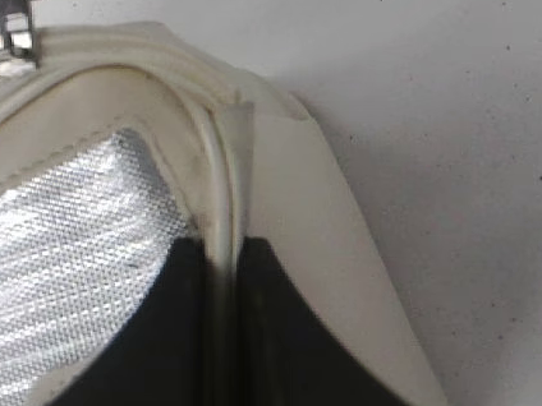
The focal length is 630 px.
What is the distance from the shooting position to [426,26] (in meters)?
0.228

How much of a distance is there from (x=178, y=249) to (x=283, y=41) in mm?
148

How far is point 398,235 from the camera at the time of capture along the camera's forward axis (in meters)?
0.240

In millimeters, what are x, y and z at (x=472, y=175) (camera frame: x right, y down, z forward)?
(72, -10, 231)

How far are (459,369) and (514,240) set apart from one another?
0.169 ft

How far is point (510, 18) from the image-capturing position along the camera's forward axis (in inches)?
8.73

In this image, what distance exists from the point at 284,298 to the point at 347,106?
15.3 centimetres

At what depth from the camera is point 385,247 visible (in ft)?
0.794

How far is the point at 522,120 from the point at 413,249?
59 mm

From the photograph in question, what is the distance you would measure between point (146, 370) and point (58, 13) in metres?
0.223

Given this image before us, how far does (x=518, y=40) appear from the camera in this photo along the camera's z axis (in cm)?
22.2

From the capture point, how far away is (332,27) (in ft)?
0.773

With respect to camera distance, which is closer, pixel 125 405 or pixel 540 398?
pixel 125 405

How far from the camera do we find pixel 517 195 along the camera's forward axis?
9.00 inches

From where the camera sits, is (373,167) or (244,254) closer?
(244,254)

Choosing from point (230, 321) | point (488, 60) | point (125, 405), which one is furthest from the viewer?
point (488, 60)

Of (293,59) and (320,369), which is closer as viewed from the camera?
(320,369)

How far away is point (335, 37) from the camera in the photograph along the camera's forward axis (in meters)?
0.236

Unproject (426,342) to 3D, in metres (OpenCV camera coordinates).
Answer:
(0.057, 0.052, 0.243)

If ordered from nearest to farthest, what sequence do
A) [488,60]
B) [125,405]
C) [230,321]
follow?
1. [125,405]
2. [230,321]
3. [488,60]

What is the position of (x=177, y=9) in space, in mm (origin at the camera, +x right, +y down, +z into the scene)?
(-38, -79, 248)

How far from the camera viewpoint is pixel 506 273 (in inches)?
9.16

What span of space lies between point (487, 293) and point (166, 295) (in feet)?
0.552
